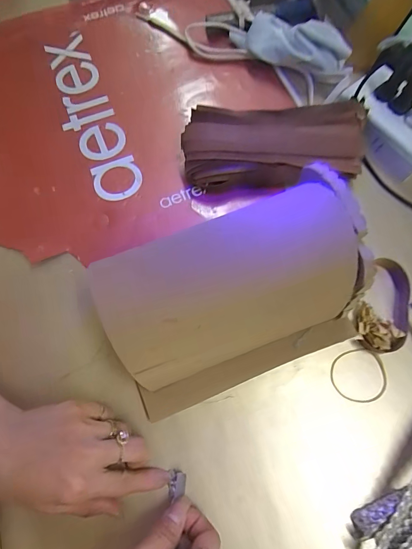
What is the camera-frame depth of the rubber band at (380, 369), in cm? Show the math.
Opposite edges: (329, 375), (387, 375)
True size parallel to the image plane ~ 5.4 cm
Size in the image = 387 - 329 = 58 px
Focal length ~ 330 px
Distance = focal length * true size / size in the image = 330 * 5.4 / 58 = 30.7 cm
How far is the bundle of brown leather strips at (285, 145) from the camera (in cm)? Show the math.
Opposite edges: (182, 149), (363, 141)
True size parallel to the image plane ~ 19.4 cm
Size in the image = sqrt((363 - 182)**2 + (149 - 141)**2) = 181 px
Distance = focal length * true size / size in the image = 330 * 19.4 / 181 = 35.4 cm
